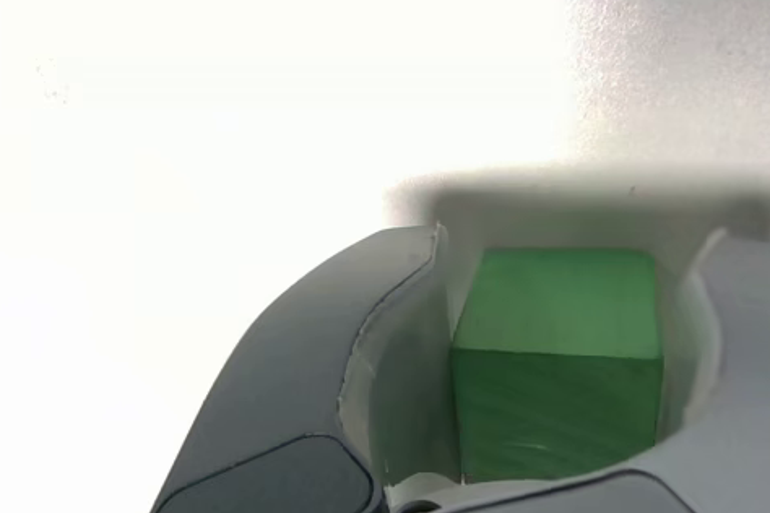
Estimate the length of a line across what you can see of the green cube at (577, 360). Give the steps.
Real size ≈ 3.7 cm
Edge pixels: (452, 367), (661, 357)
Size in pixels = √((661 - 452)² + (367 - 357)²) = 209 px
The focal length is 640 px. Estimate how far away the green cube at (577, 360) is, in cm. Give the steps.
Distance = focal length · real size / size in pixels = 640 · 3.7 / 209 = 11.3 cm
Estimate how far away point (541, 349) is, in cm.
11.2
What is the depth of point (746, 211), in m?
0.135
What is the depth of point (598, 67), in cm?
12.6
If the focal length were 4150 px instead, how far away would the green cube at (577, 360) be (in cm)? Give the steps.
Distance = focal length · real size / size in pixels = 4150 · 3.7 / 209 = 73.5 cm
